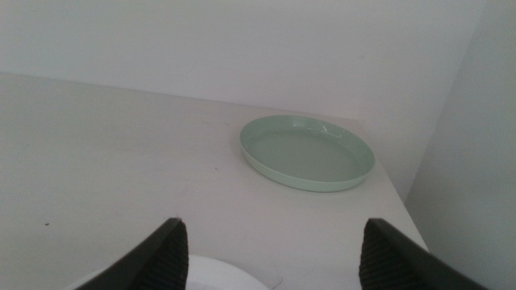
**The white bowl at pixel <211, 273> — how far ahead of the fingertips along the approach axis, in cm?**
14.2 cm.

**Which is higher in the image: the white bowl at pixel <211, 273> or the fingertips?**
The fingertips.

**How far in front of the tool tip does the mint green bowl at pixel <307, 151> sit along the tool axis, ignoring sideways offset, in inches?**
15.5 in.

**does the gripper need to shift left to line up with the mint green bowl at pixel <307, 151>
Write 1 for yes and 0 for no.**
0

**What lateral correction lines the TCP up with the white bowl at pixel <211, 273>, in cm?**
Left by 4.5 cm.

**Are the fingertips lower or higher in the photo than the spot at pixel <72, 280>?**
Higher.

